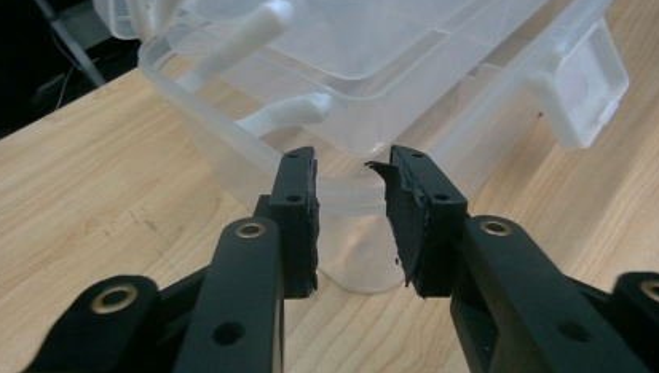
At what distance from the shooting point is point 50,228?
0.26 meters

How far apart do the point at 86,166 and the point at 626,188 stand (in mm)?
409

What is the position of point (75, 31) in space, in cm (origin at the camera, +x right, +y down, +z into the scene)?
(-95.5, -58.6, 128.8)

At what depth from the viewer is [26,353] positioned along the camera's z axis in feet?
0.66

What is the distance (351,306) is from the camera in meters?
0.20

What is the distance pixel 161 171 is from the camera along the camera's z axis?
0.28m

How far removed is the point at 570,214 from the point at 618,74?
0.09 meters

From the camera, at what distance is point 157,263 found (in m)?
0.23

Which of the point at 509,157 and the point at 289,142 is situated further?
the point at 289,142

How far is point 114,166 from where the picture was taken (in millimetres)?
294

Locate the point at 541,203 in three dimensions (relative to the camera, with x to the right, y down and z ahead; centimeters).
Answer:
(13.7, 1.1, 22.3)

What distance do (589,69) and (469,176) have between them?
0.08m

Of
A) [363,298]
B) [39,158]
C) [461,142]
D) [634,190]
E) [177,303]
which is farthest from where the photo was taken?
[39,158]

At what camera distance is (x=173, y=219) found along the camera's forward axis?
0.822 feet

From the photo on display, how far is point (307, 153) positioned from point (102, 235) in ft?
0.69

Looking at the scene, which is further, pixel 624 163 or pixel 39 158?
pixel 39 158

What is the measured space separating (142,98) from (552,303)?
1.285ft

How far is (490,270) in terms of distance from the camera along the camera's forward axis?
0.06 metres

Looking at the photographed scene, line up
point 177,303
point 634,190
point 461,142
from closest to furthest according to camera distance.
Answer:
point 177,303 < point 461,142 < point 634,190

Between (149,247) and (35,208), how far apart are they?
11.9 cm

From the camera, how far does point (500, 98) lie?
0.15m

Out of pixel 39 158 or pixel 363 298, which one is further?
pixel 39 158

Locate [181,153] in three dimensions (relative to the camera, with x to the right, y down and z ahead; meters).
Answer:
(-0.127, -0.028, 0.294)
